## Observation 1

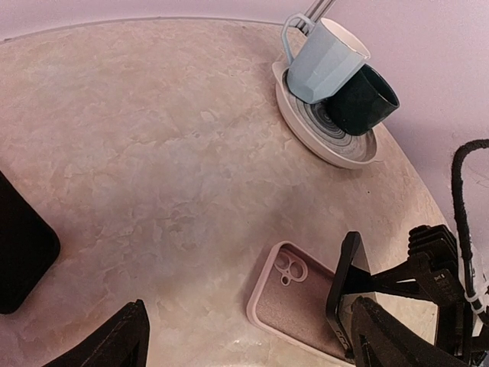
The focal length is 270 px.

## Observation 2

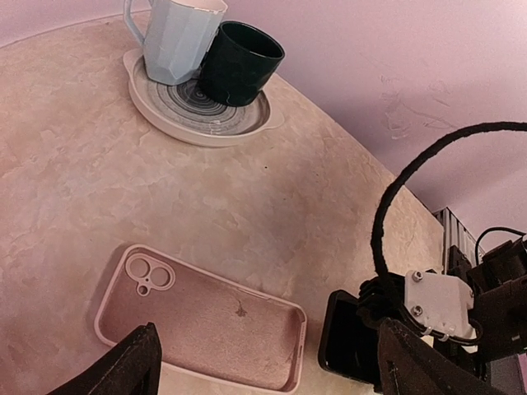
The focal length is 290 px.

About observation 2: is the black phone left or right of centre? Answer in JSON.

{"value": "right"}

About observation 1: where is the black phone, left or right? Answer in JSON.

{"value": "right"}

